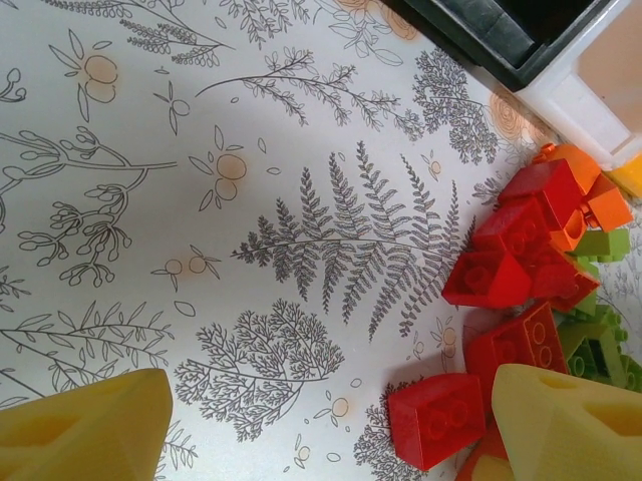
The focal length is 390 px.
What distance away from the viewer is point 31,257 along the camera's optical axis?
0.13m

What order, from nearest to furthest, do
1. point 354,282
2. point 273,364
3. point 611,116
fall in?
point 273,364 < point 354,282 < point 611,116

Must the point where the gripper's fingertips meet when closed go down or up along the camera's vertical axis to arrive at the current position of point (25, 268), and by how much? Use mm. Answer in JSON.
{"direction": "up", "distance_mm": 26}

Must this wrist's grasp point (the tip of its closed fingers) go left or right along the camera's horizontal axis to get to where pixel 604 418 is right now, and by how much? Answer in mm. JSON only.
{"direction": "right", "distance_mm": 49}

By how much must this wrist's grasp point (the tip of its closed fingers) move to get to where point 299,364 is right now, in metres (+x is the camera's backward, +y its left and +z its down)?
(-0.082, 0.013, 0.021)

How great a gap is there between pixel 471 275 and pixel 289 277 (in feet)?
0.36

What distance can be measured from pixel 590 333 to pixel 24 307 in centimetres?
32.2

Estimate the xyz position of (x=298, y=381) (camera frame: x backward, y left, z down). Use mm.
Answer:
(-175, 12, 63)

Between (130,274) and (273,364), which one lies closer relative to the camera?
(130,274)

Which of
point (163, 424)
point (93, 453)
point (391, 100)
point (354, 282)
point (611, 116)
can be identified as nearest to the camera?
point (93, 453)

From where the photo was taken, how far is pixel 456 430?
0.20 m

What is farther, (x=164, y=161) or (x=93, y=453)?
(x=164, y=161)

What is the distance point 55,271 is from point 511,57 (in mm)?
245

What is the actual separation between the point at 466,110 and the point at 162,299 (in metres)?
0.21

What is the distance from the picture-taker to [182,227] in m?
0.15

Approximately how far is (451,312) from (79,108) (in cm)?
20.8

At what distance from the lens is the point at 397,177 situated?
0.707ft

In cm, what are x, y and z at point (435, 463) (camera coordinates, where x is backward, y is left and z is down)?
(-18.3, -5.3, 10.5)

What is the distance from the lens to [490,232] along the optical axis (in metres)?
0.23

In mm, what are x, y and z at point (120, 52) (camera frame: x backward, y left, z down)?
(-146, 77, -71)

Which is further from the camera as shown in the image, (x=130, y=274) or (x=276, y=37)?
(x=276, y=37)

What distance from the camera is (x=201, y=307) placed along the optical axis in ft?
0.51

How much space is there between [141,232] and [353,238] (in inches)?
3.83

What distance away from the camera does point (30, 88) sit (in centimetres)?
13.0

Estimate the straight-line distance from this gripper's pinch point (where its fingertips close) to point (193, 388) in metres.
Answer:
0.08

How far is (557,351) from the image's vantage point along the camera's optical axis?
0.25 metres

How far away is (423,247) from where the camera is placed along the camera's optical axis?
22.2 cm
